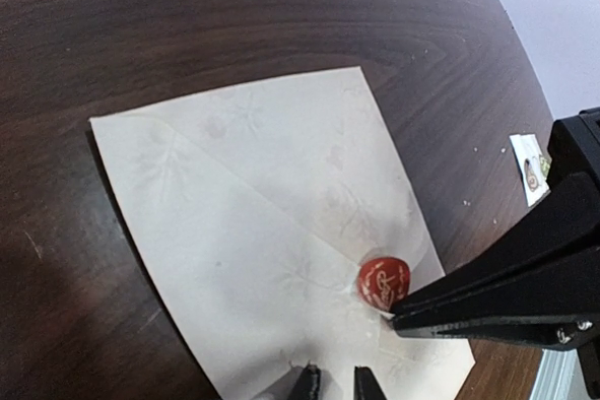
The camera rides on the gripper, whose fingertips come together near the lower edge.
For this image, determine the depth of the envelope at (258, 189). Answer in metres. Number only.
0.10
You're trying to reach the envelope at (258, 189). Move left or right?
left
what's the forward distance to the red round sticker from the fingertips along the tool axis
Answer in metres. Number only.
0.03
State whether the red round sticker appears left or right of the gripper.
right
